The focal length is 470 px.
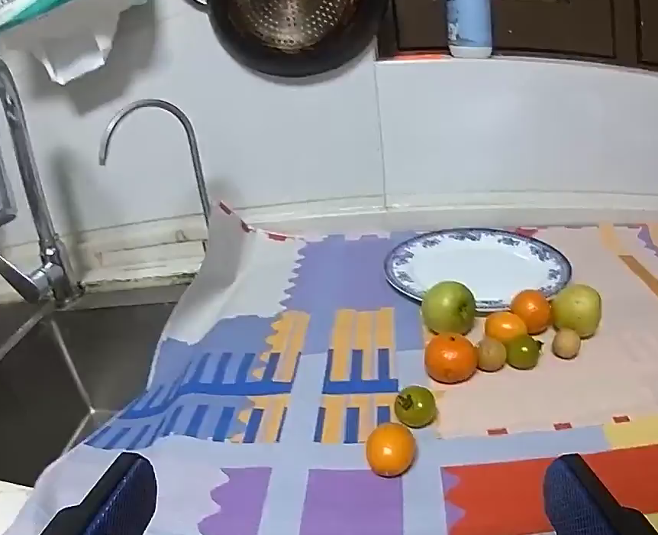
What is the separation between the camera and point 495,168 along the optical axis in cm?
60.8

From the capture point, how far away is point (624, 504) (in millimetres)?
220

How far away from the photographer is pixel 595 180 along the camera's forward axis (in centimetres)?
59.3

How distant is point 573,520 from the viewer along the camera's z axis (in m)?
0.081

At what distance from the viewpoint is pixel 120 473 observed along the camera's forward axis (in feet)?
0.287

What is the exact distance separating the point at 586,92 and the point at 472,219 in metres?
0.250

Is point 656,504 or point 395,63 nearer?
point 656,504

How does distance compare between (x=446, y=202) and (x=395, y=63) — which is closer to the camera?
(x=395, y=63)

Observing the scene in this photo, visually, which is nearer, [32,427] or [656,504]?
[656,504]

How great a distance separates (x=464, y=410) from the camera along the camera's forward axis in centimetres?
32.5

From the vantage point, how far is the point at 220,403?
36.5cm

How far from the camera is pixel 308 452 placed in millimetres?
306

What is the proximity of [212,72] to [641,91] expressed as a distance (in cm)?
59.8

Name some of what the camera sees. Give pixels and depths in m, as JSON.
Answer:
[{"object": "patterned cloth", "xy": [356, 531], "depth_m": 0.241}, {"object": "plate", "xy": [478, 264], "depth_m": 0.546}]

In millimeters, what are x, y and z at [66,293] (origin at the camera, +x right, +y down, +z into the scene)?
(-407, 29, 645)

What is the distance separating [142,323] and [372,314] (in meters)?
0.333

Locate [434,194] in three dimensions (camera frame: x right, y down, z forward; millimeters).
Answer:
(145, -103, 634)

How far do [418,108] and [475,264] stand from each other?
0.218 m
